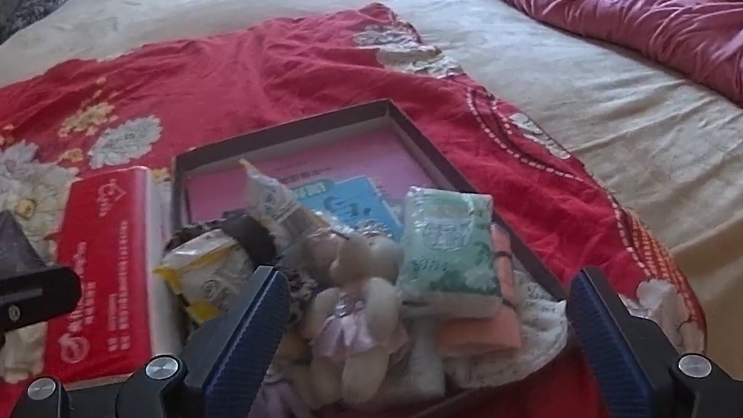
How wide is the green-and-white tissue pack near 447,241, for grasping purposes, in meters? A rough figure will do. 0.05 m
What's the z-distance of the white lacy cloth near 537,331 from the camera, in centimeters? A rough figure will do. 23 cm
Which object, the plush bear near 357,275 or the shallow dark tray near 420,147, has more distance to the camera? the shallow dark tray
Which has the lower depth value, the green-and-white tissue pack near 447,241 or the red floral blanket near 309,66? the green-and-white tissue pack
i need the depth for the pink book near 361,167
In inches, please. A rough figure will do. 17 in
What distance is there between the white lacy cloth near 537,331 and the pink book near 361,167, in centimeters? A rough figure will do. 24 cm
